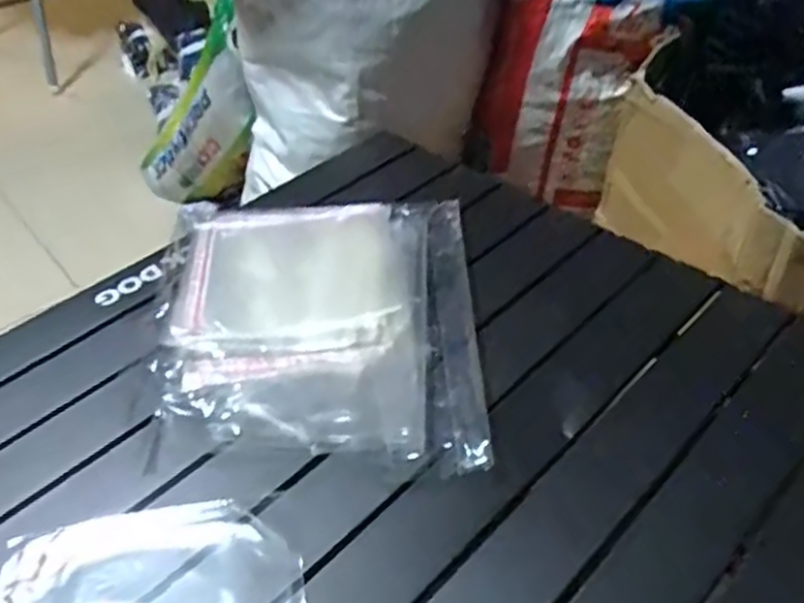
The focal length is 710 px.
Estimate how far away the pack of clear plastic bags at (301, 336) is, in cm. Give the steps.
Edges: (151, 367), (481, 367)
Actual size ≈ 26.6 cm
Size in the image = 481 − 151 = 330 px
Distance = focal length × actual size ÷ size in the image = 710 × 26.6 ÷ 330 = 57.2 cm
